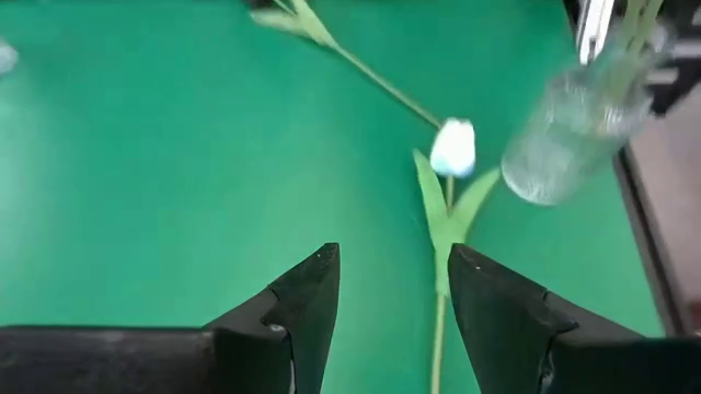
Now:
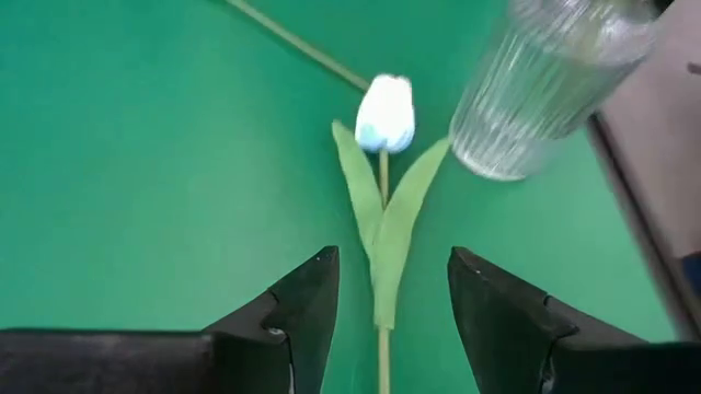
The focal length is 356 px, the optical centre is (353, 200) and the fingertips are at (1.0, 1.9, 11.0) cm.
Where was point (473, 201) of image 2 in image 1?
[516, 219]
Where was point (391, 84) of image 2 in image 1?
[458, 126]
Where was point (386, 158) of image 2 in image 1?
[452, 180]
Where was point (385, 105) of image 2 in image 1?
[453, 141]
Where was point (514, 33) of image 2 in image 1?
[547, 107]
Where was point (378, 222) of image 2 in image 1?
[443, 225]
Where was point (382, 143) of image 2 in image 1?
[450, 169]
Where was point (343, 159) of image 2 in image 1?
[420, 178]
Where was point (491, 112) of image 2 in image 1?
[531, 155]
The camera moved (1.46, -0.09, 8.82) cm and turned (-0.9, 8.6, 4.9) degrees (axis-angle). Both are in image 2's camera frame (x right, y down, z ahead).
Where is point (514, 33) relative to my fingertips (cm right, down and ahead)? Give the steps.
In image 1: (547, 107)
Lens distortion: small
Corrected for the turn = (547, 107) rotated by (0.9, -8.6, -4.9) degrees = (475, 94)
Parallax in y = 94 - 33 = 61 px
Pixels from centre = 94 - 200 = -106 px
Depth = (focal length * move down - pixels from centre * move ahead) / parallax = (356 * (-0.09) - (-106) * 8.82) / 61 = (-32.04 - (-934.92)) / 61 = 902.88 / 61 = 14.8 cm
Right of the camera = (x - centre x) * depth / focal length = (514 - 353) * 14.8 / 356 = 6.7 cm
Down from the camera = (y - centre y) * depth / focal length = (33 - 200) * 14.8 / 356 = -6.9 cm
From the fingertips = (right, down, depth) - fingertips = (6.7, -6.9, 14.8) - (1.0, 1.9, 11.0) = (5.7, -8.8, 3.8) cm
Would the fingertips close on that exact spot? no
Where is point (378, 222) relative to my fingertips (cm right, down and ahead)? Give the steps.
In image 1: (443, 225)
Lens distortion: small, but the shift is too small to rely on once the turn is undone
Depth ~ 18.6 cm
Right of the camera = (x - centre x) * depth / focal length = (378 - 353) * 18.6 / 356 = 1.3 cm
Down from the camera = (y - centre y) * depth / focal length = (222 - 200) * 18.6 / 356 = 1.1 cm
From the fingertips = (right, down, depth) - fingertips = (1.3, 1.1, 18.6) - (1.0, 1.9, 11.0) = (0.3, -0.8, 7.6) cm
Would the fingertips close on that exact spot? no
